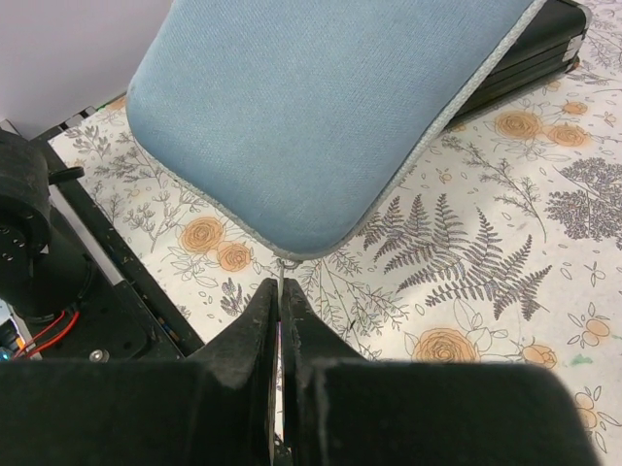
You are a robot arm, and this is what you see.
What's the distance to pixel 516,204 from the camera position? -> 0.346 meters
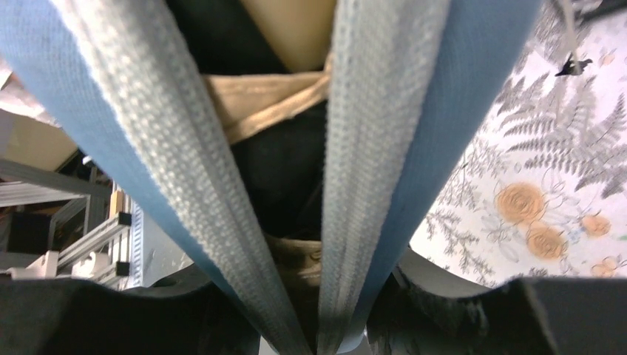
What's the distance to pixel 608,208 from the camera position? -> 0.269 meters
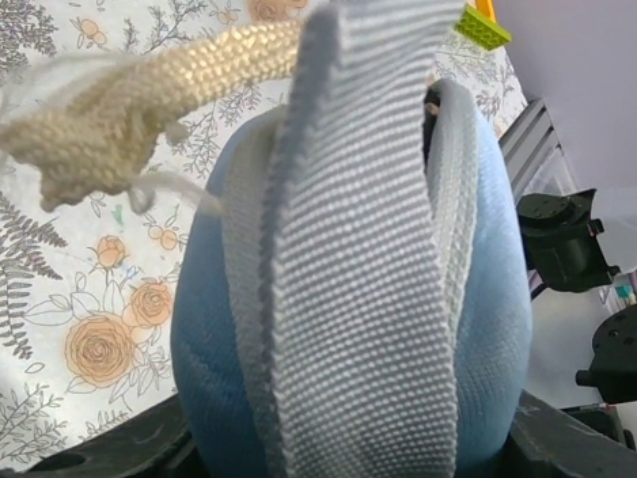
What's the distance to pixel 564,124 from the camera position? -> 0.808 meters
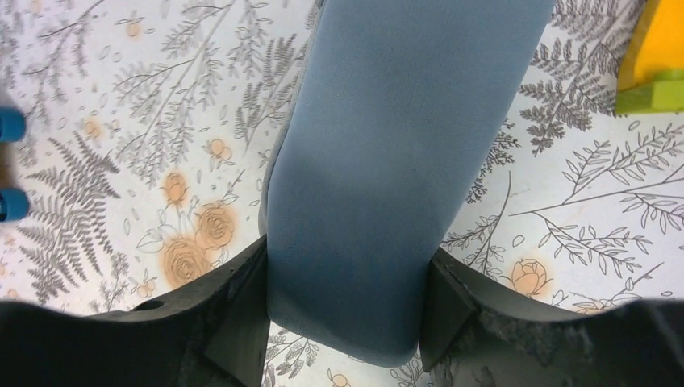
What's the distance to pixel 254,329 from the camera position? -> 0.104 meters
